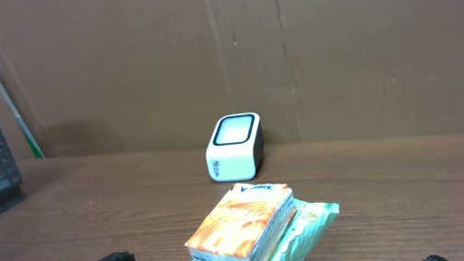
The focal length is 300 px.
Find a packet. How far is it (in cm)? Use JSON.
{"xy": [232, 243], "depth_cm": 19.2}
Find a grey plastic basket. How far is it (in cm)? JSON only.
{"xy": [2, 173], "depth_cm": 58.9}
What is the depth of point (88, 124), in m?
0.809
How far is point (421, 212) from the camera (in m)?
0.376
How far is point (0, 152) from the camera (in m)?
0.585
